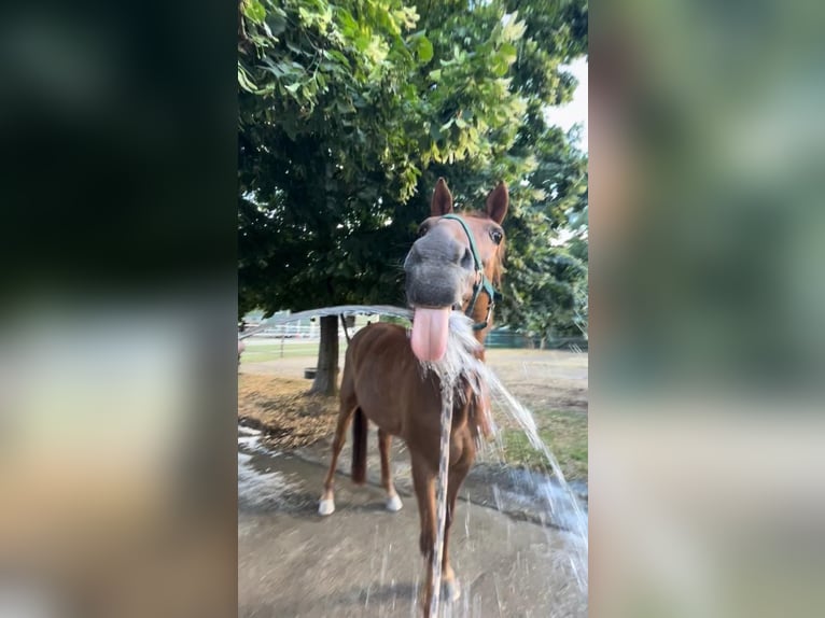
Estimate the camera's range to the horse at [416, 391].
2096 mm
